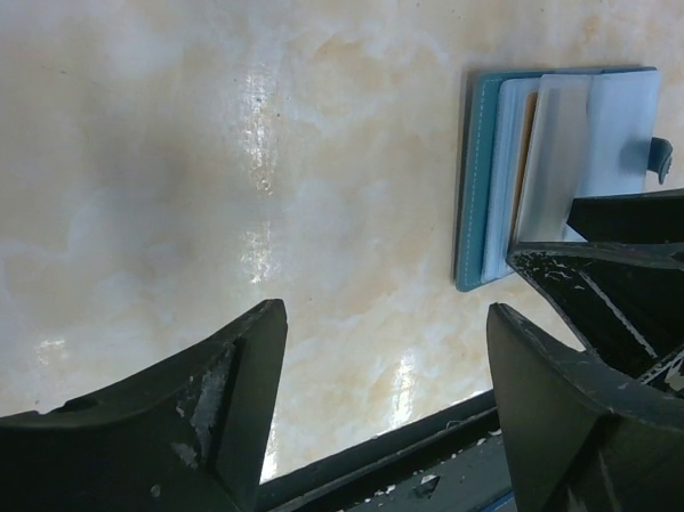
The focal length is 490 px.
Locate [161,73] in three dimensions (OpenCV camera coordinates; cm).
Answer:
(-5.2, -5.4, 14.8)

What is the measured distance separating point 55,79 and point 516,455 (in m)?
0.151

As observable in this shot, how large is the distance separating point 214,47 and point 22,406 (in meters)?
0.124

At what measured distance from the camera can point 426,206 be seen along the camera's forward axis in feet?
0.724

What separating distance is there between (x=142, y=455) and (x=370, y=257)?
0.502ft

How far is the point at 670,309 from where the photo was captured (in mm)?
184

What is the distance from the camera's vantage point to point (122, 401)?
7.7 centimetres

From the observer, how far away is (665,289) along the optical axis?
0.594ft

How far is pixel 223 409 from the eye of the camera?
97 mm

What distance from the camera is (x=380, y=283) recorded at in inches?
8.67

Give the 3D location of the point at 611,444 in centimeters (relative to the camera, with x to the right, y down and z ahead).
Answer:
(3.7, 2.6, 6.4)

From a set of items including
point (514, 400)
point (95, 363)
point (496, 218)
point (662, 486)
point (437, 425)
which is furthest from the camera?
point (437, 425)

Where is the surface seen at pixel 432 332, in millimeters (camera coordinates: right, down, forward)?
(46, 39, 249)

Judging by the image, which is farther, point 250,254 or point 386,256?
point 386,256

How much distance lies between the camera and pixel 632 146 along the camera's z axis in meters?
0.275

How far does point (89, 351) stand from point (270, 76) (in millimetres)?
106

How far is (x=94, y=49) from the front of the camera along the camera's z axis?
0.452 feet

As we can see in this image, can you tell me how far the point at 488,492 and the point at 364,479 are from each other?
0.384ft

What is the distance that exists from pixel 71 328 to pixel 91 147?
0.183 feet

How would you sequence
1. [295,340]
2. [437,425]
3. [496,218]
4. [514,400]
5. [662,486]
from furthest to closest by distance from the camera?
1. [437,425]
2. [496,218]
3. [295,340]
4. [514,400]
5. [662,486]

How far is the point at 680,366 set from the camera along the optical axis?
0.186 metres

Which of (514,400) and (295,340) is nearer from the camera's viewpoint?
(514,400)

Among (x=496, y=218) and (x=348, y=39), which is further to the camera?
(x=496, y=218)
